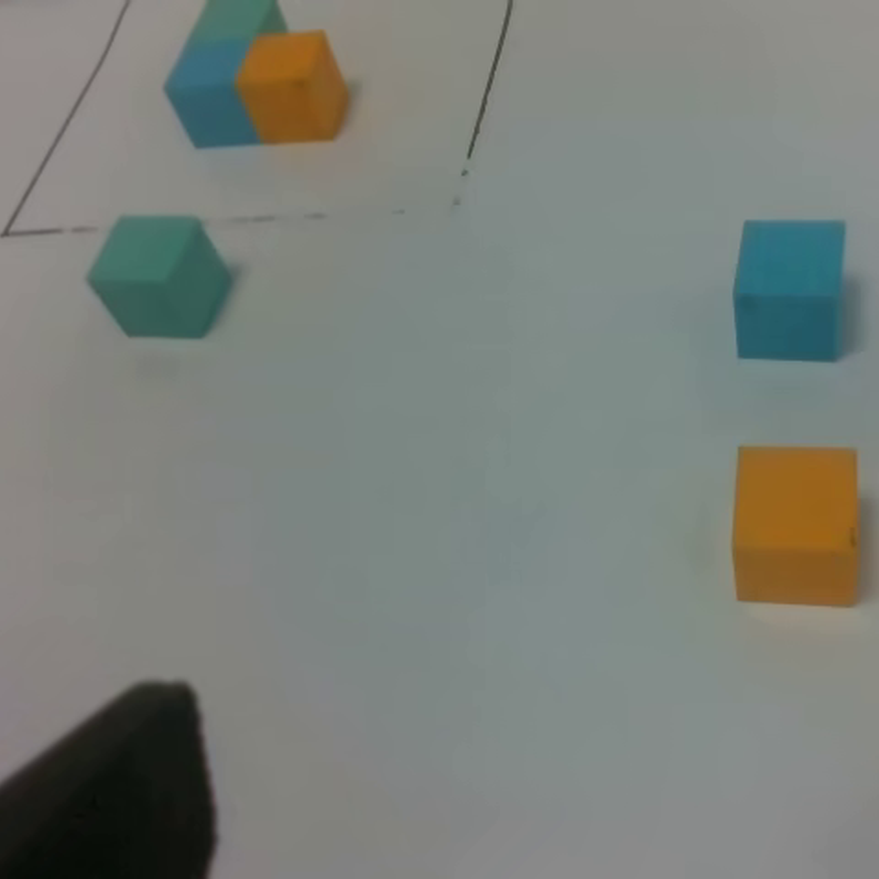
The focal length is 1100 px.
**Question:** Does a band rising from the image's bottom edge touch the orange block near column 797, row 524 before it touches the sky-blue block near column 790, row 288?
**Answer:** Yes

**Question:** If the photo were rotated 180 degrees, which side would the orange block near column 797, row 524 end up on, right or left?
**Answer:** Left

